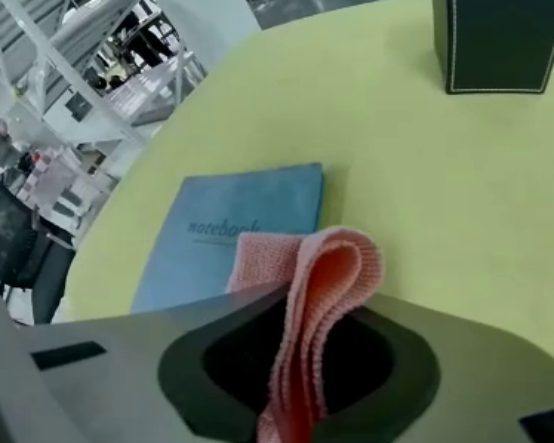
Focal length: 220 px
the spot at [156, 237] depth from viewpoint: 8.8 in
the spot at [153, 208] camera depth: 9.9 in
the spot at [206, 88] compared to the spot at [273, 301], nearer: The spot at [273, 301]
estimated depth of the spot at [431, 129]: 5.0 in
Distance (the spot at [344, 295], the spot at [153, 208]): 9.5 in
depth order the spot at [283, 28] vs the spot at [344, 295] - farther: The spot at [283, 28]
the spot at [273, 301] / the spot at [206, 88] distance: 15.6 in
